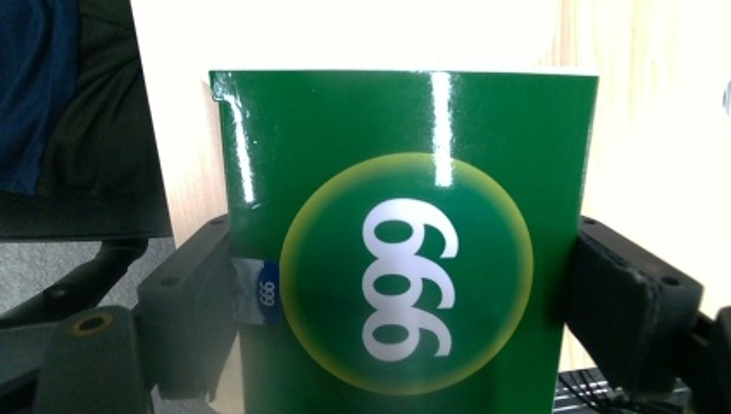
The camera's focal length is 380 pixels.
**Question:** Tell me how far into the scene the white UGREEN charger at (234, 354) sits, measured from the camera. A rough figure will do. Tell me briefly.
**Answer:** I don't see any white UGREEN charger in this image.

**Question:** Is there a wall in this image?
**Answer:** no

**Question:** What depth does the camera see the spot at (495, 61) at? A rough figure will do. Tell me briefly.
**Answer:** Close to 31 cm.

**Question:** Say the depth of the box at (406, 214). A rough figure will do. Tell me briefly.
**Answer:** 8 cm from the camera.

